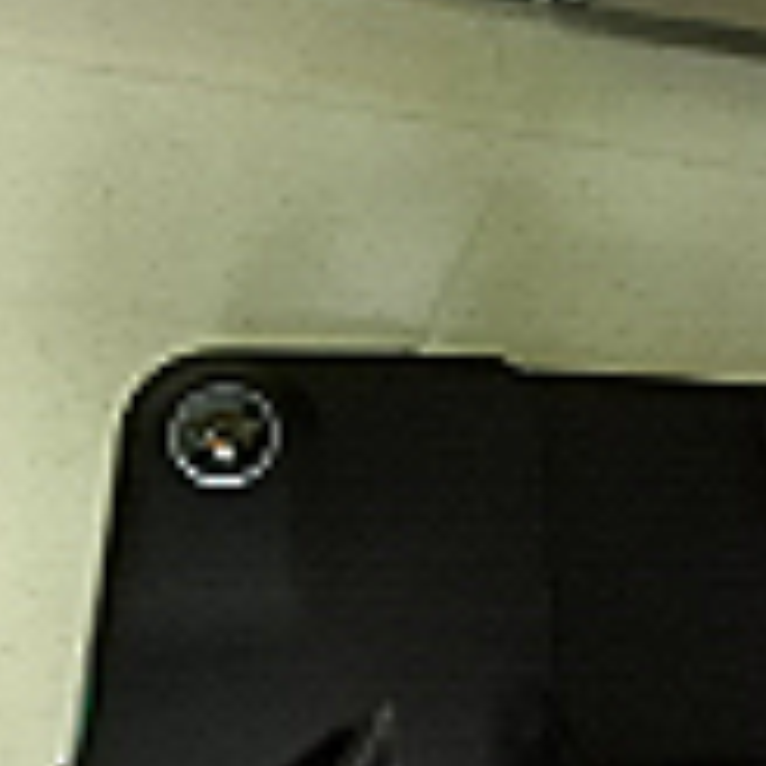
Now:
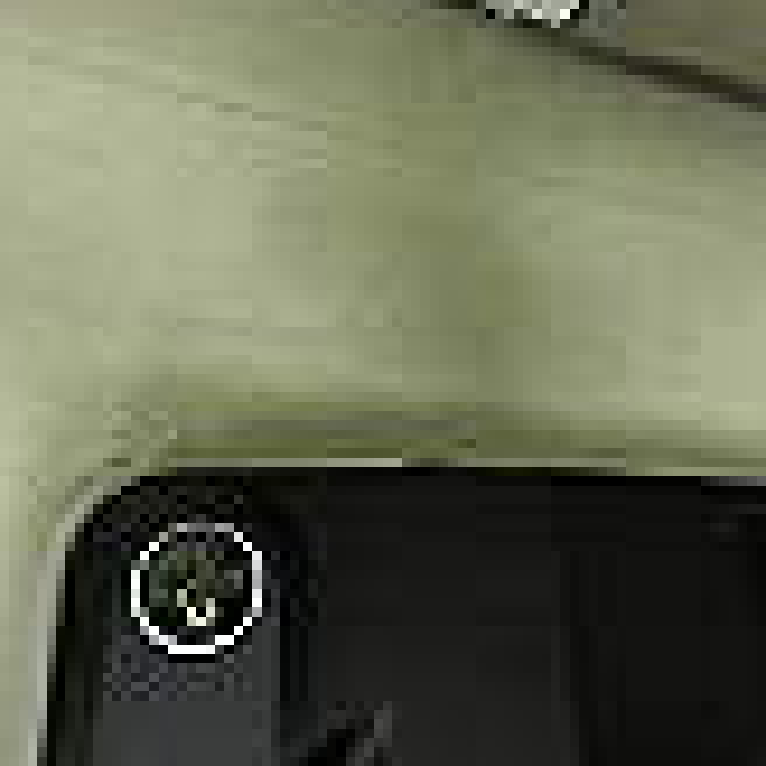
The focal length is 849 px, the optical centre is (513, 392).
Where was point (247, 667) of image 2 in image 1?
[263, 501]
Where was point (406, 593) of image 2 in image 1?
[398, 454]
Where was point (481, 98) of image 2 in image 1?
[519, 73]
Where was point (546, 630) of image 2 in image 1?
[523, 489]
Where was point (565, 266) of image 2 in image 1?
[603, 220]
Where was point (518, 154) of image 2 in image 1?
[556, 121]
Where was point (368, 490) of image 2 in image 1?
[367, 372]
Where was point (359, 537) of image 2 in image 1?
[359, 408]
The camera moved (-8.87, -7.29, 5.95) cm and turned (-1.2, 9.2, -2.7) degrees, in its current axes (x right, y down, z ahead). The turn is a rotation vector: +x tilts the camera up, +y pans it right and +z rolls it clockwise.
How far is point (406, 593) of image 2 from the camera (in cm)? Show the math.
In image 1: (398, 454)
Lens distortion: small
With the camera's turn undone = (398, 454) rotated by (1.2, -9.2, 2.7) degrees = (253, 429)
Parallax in y = 429 − 593 = -164 px
Pixels from centre = 429 − 392 = 37 px
Depth = (focal length × move down − pixels from centre × move ahead) ÷ parallax = (849 × (-7.29) − 37 × 5.95) ÷ (-164) = (-6189.21 − 220.15) ÷ (-164) = -6409.36 ÷ (-164) = 39.1 cm
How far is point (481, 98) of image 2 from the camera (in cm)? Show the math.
In image 1: (519, 73)
Lens distortion: small
With the camera's turn undone = (519, 73) rotated by (1.2, -9.2, 2.7) degrees = (397, 46)
Parallax in x = 397 − 481 = -84 px
Pixels from centre = 397 − 513 = -116 px
Depth = (focal length × move right − pixels from centre × move ahead) ÷ parallax = (849 × (-8.87) − (-116) × 5.95) ÷ (-84) = (-7530.63 − (-690.2)) ÷ (-84) = -6840.43 ÷ (-84) = 81.4 cm
